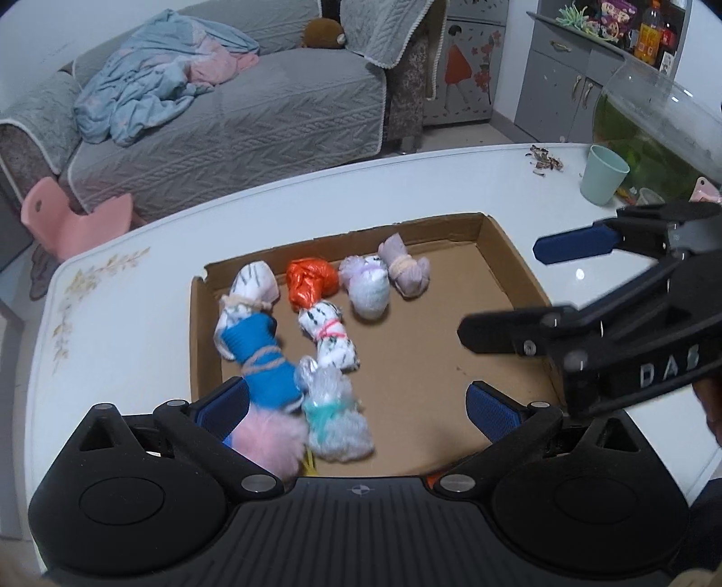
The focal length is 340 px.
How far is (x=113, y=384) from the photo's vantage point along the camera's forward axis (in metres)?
0.265

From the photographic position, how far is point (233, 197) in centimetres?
41.4

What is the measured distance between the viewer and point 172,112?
75.5cm

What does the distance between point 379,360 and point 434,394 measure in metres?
0.055

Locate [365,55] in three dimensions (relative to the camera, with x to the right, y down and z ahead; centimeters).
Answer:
(1.1, -76.8, 83.8)

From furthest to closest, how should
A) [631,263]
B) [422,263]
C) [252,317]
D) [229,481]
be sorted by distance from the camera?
[631,263] → [422,263] → [252,317] → [229,481]

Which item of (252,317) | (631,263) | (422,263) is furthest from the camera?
(631,263)

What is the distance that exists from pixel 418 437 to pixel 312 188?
0.327 metres

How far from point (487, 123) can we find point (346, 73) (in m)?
0.825

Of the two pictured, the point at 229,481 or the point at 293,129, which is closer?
the point at 229,481

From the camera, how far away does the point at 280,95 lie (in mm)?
834

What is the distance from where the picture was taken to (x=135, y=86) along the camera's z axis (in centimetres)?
70.0

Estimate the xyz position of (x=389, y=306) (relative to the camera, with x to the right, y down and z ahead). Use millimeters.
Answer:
(25, 3, 310)

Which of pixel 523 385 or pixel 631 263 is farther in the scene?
pixel 631 263

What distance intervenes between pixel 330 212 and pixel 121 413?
32.1cm

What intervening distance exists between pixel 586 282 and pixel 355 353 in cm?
28.0

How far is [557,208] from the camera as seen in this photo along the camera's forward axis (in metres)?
0.402

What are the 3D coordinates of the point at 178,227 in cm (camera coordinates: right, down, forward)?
(-24.0, -9.9, 38.6)

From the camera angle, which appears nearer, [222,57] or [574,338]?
[574,338]

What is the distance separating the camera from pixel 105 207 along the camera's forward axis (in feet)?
2.563

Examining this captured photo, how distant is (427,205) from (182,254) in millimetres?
305

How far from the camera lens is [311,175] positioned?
1.426 feet

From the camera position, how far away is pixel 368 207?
39.4cm
